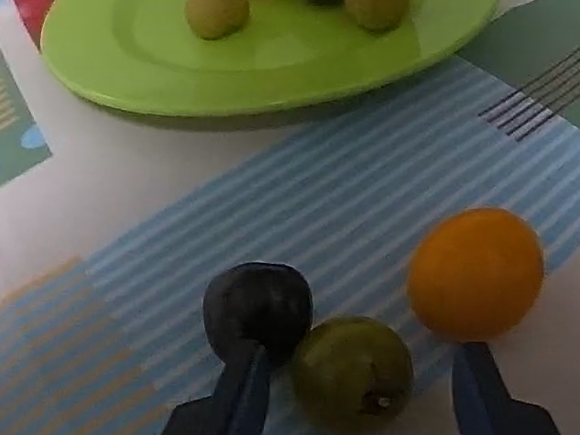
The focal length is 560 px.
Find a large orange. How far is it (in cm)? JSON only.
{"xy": [476, 276], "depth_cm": 12.7}
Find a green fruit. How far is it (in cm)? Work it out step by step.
Pixel: (354, 366)
Endpoints: (290, 375), (412, 375)
Size in pixels = 412 - 290 = 122 px
True size ≈ 2.6 cm
Depth = focal length * true size / size in pixels = 560 * 2.6 / 122 = 11.9 cm
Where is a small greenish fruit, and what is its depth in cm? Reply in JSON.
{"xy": [216, 6], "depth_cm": 22.1}
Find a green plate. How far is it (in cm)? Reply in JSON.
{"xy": [119, 44], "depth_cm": 22.5}
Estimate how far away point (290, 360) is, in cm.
13.4
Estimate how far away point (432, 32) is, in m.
0.214
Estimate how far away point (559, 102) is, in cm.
20.8
